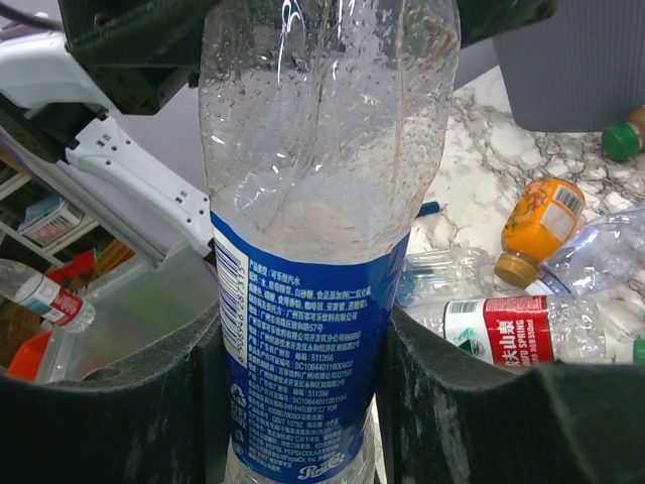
What's the range from the camera to pixel (213, 321)? Reply in plain English.
Answer:
About 4.3 inches.
Depth estimate for pixel (187, 259), please. Reply in plain English.
Answer:
Roughly 30.9 inches from the viewpoint.
Next, the distance between pixel (298, 169) and pixel (213, 321). Reply in plain English.
Answer:
Roughly 2.1 inches.
Please compare pixel (609, 38) and pixel (297, 365) and say which is nearer to the camera. Reply in plain English.
Answer:
It looks like pixel (297, 365) is nearer.
Along the viewing direction, how far away is pixel (103, 336)? Reply in plain English.
Answer:
It's about 29.5 inches away.
